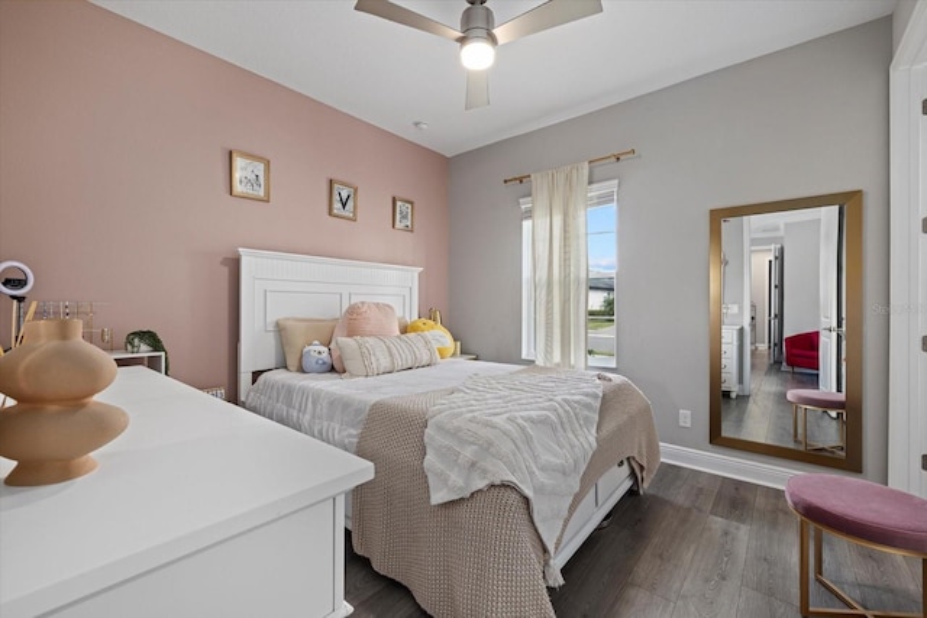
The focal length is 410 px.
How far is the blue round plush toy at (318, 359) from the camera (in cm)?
270.1
